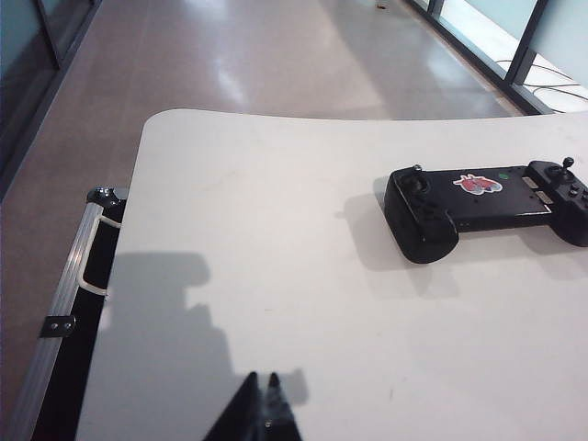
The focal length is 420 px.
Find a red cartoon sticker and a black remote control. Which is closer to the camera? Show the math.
Red cartoon sticker: pixel (472, 184), depth ≈ 44.5 cm
Black remote control: pixel (429, 206), depth ≈ 40.1 cm
Compare the depths: 40.1 < 44.5
Closer to the camera: black remote control
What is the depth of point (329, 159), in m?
0.514
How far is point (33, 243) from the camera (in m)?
1.218
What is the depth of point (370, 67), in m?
2.239
